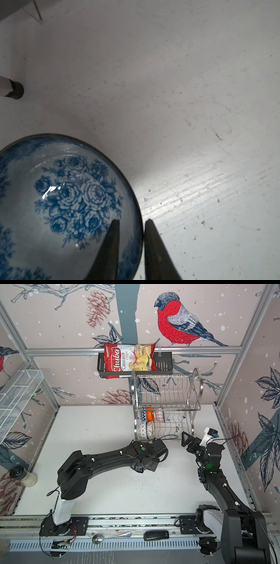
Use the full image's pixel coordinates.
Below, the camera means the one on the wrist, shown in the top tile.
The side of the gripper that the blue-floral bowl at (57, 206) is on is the left.
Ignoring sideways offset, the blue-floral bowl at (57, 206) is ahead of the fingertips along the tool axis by 3.8 centimetres.
